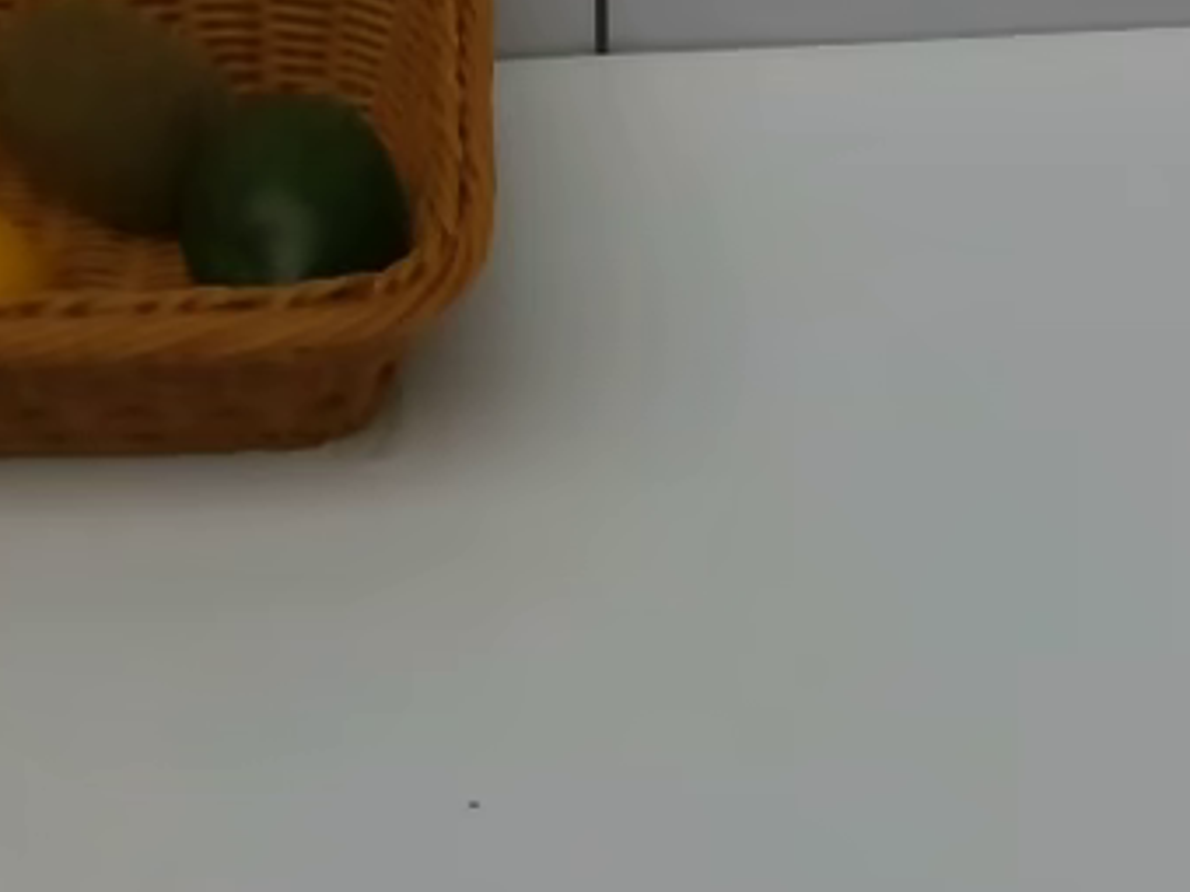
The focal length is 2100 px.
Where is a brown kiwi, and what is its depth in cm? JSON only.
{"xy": [106, 106], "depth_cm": 54.8}
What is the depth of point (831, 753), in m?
0.45
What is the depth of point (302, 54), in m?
0.61
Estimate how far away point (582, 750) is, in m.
0.45
